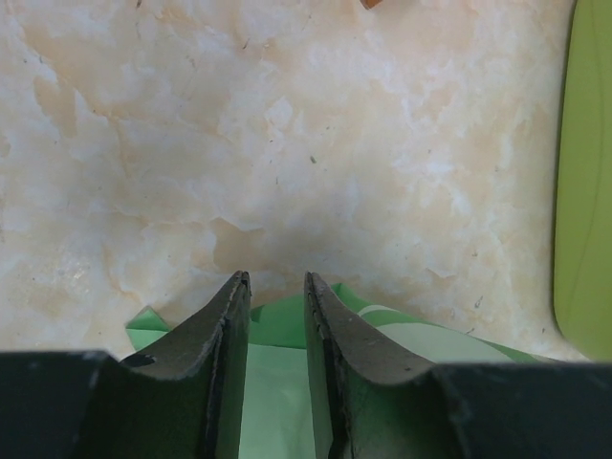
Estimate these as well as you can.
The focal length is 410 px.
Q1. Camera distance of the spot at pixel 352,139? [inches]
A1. About 10.0 in.

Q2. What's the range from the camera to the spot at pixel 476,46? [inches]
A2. About 11.5 in.

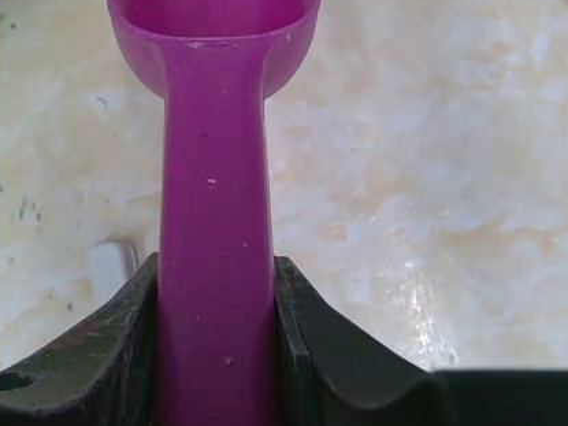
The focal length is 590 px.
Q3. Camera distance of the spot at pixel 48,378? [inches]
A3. About 2.9 in.

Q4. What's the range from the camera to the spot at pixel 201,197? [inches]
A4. About 4.6 in.

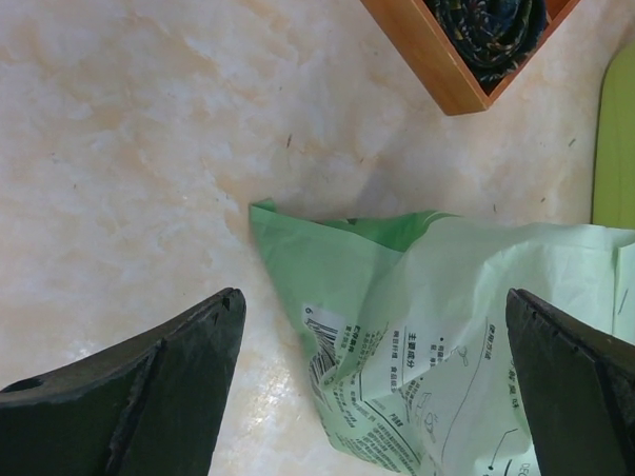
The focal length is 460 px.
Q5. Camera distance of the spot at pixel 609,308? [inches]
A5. About 7.3 in.

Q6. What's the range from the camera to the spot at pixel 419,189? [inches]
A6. About 13.9 in.

